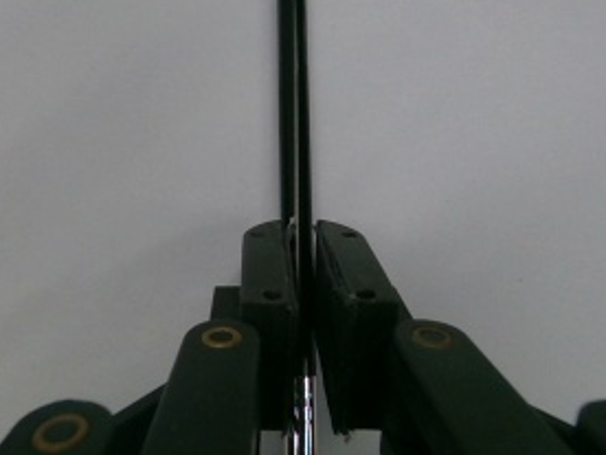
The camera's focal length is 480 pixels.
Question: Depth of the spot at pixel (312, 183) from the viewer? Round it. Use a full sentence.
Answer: In camera coordinates, the spot at pixel (312, 183) has a depth of 0.12 m.

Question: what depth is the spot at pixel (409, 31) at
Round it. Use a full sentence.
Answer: The spot at pixel (409, 31) has a depth from the camera of 0.13 m.

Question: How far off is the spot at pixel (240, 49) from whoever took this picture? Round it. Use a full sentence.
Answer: In this image, the depth of the spot at pixel (240, 49) is roughly 0.12 m.

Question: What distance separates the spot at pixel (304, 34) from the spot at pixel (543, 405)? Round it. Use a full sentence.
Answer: The real-world distance between the spot at pixel (304, 34) and the spot at pixel (543, 405) is approximately 0.11 m.

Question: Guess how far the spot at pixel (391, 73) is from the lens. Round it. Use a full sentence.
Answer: Measured from the camera, the spot at pixel (391, 73) is 0.12 m away.

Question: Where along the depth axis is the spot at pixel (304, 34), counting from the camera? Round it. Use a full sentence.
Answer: The spot at pixel (304, 34) has a depth from the camera of 0.12 m.

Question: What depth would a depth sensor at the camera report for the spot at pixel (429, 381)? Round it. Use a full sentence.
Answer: The z-distance from the camera to the spot at pixel (429, 381) is 0.06 m.

